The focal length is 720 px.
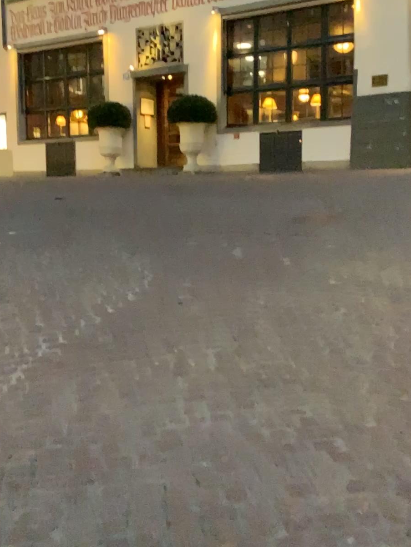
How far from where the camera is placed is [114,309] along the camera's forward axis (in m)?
4.60

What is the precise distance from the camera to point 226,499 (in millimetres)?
2411

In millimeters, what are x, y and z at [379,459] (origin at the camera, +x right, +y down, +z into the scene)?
(634, 674, 2644)

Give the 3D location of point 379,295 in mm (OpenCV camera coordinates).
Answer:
(1133, 143, 4679)

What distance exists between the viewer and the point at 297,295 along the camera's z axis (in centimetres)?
477

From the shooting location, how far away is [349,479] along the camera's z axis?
2.52m

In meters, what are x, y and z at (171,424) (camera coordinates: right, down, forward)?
(-0.14, 0.62, 2.98)

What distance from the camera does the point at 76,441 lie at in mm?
2850

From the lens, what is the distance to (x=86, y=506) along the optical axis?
239cm

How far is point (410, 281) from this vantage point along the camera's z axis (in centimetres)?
492

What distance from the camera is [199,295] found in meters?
4.87

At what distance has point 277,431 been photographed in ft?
9.48
